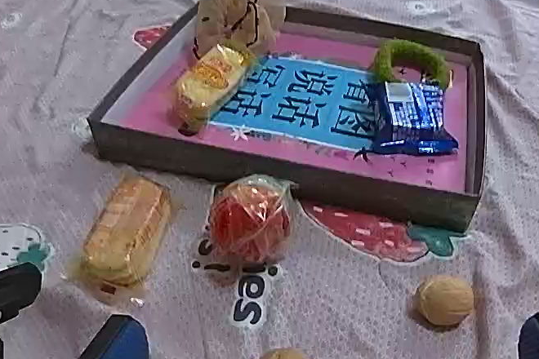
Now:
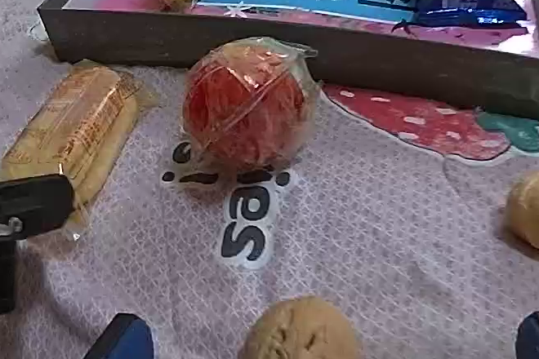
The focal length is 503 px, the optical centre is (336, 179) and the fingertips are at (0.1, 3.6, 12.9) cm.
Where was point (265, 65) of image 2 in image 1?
[266, 203]
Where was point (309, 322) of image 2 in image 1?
out of view
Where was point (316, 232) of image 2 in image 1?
[293, 308]
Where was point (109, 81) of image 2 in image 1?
[153, 194]
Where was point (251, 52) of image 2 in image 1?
[257, 192]
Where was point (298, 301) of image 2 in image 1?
[282, 350]
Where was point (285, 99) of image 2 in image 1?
[277, 226]
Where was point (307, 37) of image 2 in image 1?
[292, 171]
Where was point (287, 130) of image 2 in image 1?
[278, 243]
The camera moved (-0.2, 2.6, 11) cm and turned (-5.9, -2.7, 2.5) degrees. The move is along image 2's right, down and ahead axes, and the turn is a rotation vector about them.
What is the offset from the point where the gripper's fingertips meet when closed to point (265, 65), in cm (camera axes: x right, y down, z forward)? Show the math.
Match in image 1: (266, 203)
Lens distortion: small
Corrected for the turn = (266, 203) rotated by (5.9, 2.7, -2.5) degrees = (290, 154)
Disparity in y = 154 - 65 = 89 px
Pixels from centre = 154 - 179 = -25 px
Depth = (focal length * move down - pixels from centre * move ahead) / disparity = (503 * 2.6 - (-25) * 11) / 89 = (1307.8 - (-275)) / 89 = 1582.8 / 89 = 17.8 cm
Right of the camera: about -2.6 cm
Down from the camera: about -4.2 cm
From the fingertips = (right, down, depth) - fingertips = (-2.6, -4.2, 17.8) - (0.1, 3.6, 12.9) = (-2.7, -7.8, 4.9) cm
Is that point where the fingertips would close? no
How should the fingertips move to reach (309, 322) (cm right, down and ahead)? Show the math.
Match in image 1: out of view, so can't triangulate
Depth: about 13.2 cm
Right of the camera = (x - centre x) * depth / focal length = (309 - 336) * 13.2 / 503 = -0.7 cm
Down from the camera = (y - centre y) * depth / focal length = (322 - 179) * 13.2 / 503 = 3.8 cm
From the fingertips = (right, down, depth) - fingertips = (-0.7, 3.8, 13.2) - (0.1, 3.6, 12.9) = (-0.8, 0.2, 0.3) cm
Is that point where the fingertips would close? yes
